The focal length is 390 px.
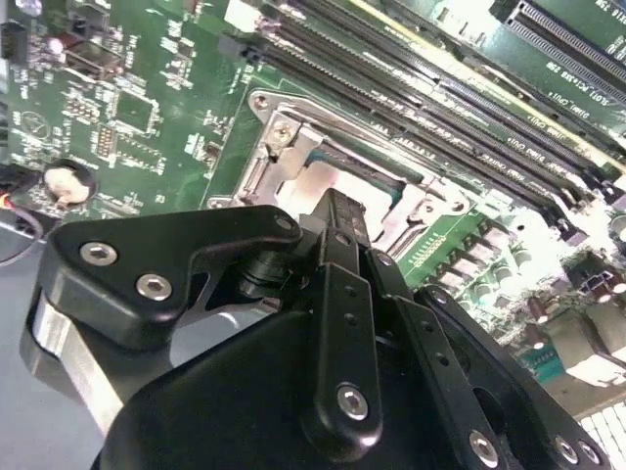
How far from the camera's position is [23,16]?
141mm

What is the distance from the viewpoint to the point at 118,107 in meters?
0.160

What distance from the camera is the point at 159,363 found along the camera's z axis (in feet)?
0.236

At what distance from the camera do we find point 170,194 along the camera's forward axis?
0.605 ft

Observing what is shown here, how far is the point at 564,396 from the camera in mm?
211

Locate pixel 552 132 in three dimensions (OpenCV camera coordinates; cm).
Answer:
(9.1, -3.8, 14.5)

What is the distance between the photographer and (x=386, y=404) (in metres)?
0.077

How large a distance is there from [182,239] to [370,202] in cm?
9.7

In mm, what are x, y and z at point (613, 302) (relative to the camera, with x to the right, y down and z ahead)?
(149, 35, 189)

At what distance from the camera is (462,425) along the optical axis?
0.069 metres

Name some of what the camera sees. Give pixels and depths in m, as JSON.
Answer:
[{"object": "CPU", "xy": [323, 181], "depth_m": 0.163}]

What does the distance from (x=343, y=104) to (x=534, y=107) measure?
0.070 meters

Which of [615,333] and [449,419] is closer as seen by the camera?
[449,419]

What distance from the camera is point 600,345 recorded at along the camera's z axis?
7.32 inches

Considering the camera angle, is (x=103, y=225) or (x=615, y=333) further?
(x=615, y=333)

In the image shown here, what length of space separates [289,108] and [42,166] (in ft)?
0.409

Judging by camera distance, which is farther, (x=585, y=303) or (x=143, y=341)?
(x=585, y=303)

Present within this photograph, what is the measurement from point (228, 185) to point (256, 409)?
12.8 centimetres
